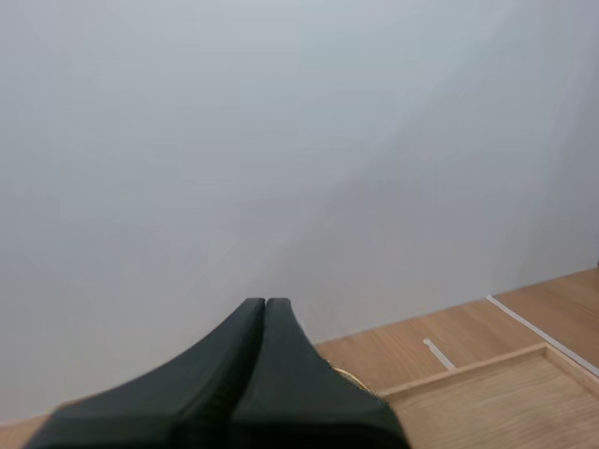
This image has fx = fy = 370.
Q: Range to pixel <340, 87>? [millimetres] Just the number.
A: 461
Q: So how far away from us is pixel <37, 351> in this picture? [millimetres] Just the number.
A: 472
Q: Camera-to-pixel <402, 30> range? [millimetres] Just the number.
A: 459
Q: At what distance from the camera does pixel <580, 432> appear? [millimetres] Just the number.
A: 388
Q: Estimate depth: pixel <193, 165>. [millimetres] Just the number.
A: 445
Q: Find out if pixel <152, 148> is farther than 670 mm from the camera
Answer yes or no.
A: no
